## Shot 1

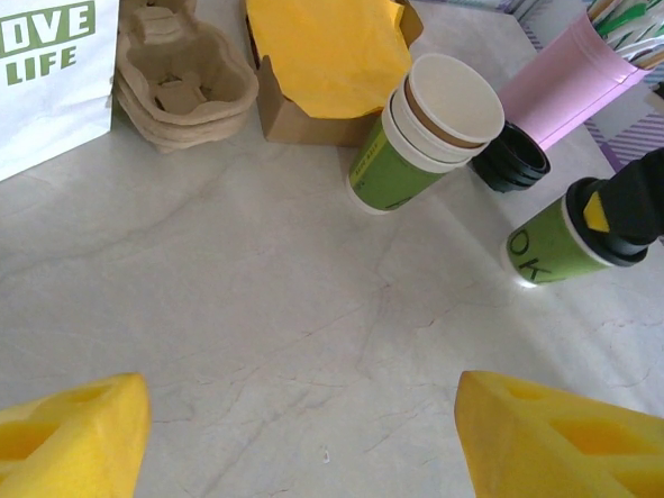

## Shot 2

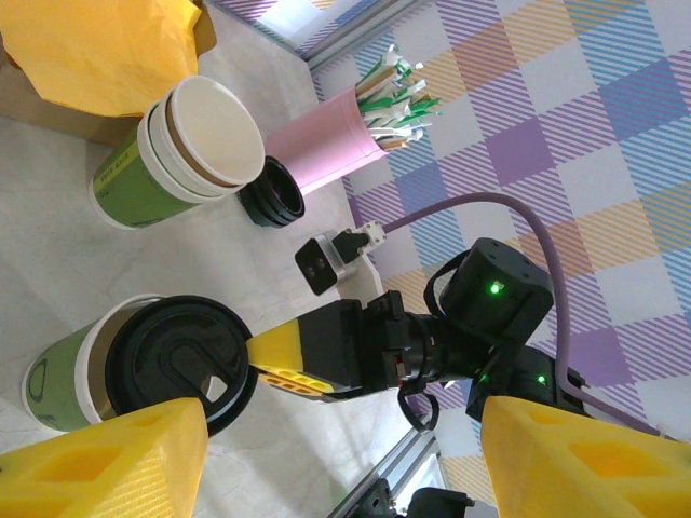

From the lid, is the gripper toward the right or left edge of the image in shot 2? Right.
